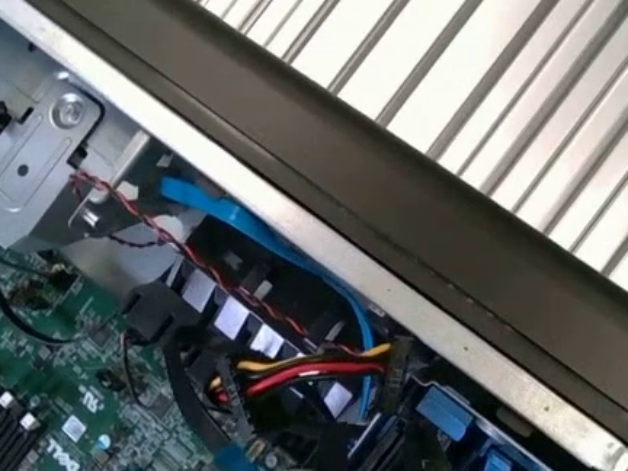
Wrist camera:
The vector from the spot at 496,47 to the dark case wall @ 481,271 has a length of 0.25 metres.
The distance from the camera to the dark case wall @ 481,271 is 0.17 metres.
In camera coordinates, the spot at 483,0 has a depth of 0.38 metres.
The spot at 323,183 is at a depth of 0.18 metres.
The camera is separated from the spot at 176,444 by 0.33 metres.
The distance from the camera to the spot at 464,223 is 0.17 metres.
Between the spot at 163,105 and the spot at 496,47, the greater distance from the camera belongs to the spot at 496,47.
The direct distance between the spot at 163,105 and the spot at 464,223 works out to 0.11 metres.
